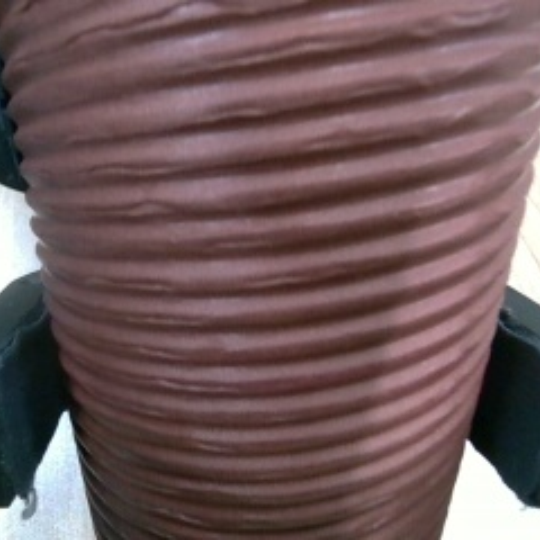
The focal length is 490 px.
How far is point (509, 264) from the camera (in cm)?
6.3
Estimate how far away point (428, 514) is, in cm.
7.0
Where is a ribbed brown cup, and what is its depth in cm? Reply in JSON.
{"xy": [280, 147], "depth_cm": 4.5}
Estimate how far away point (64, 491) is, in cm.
15.4
